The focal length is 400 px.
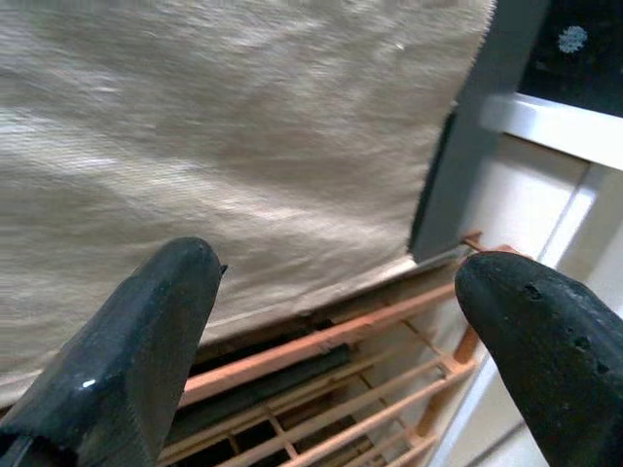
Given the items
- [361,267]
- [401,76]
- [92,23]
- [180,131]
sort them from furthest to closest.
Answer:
[361,267], [401,76], [180,131], [92,23]

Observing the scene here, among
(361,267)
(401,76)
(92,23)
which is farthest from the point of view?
(361,267)

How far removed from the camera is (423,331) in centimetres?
53.2

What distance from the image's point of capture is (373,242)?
0.957 ft

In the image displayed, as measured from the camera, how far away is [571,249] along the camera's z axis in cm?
43.8

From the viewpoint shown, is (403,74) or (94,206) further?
(403,74)

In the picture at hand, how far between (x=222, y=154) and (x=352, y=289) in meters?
0.157

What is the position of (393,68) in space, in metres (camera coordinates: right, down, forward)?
(0.048, -0.090, 0.223)

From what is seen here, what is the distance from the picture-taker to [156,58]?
0.157m

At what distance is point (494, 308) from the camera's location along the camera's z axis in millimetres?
85

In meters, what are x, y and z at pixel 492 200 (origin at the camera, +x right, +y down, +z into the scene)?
(0.221, -0.031, 0.475)

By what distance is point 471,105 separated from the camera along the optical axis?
289mm

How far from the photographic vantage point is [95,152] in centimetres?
16.1

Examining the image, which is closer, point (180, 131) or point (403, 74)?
point (180, 131)

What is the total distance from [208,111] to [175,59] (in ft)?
0.083

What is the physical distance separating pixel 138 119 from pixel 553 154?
416 mm

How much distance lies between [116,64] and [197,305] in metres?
0.114

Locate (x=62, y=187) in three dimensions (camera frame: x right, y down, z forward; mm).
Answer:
(-101, -16, 161)

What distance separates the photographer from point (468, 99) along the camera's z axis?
0.926 ft

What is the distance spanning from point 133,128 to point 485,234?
1.447 feet

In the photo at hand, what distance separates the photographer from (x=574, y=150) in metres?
0.386

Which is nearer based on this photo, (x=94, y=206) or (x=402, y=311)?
(x=94, y=206)

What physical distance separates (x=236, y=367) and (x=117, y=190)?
14.6 cm
